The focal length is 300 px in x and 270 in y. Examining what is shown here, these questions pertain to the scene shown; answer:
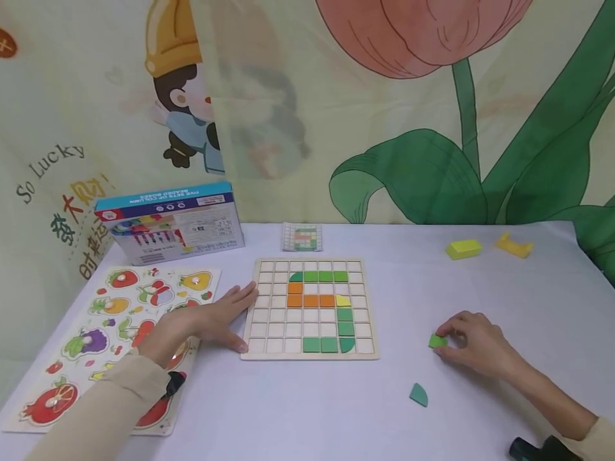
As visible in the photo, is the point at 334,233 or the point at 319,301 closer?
the point at 319,301

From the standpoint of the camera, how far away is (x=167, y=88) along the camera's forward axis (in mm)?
492

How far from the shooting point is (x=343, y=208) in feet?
2.215

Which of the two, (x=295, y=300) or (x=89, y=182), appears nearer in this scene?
(x=295, y=300)

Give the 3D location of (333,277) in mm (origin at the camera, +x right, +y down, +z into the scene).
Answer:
(50, 103, 589)

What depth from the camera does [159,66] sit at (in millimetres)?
468

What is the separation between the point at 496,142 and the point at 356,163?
25.7 cm

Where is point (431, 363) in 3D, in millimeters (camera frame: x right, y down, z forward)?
(193, 231, 468)

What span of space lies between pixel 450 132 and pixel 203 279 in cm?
54.1

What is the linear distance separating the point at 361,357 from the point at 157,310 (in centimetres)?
36.0

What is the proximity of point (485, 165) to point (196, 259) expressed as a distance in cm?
61.5

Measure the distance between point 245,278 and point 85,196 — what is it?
43.0cm

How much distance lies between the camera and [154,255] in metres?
0.597

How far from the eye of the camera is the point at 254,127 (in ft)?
1.734

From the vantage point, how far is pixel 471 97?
48.3cm

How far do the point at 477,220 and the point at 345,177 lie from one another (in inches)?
13.36

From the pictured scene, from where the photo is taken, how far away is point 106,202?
0.506 metres

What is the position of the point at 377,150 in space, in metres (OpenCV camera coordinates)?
(0.132, -0.169, 0.569)

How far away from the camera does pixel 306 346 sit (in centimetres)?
48.4

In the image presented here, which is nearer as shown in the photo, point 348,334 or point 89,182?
point 348,334

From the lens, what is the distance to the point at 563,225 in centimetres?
69.1
